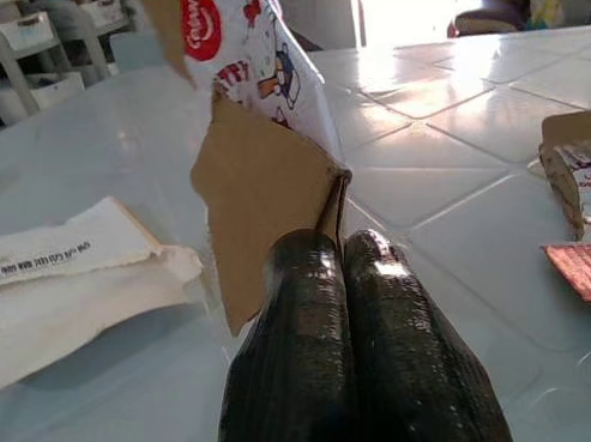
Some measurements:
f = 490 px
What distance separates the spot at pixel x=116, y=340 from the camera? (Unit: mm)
237 mm
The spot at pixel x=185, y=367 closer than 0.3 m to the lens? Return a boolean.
true
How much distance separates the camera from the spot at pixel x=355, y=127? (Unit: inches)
17.2 in
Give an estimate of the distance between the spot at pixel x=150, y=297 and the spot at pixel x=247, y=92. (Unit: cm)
13.3 cm
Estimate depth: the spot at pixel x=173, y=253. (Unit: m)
0.285 m
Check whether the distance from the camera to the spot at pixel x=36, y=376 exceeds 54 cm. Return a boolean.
false
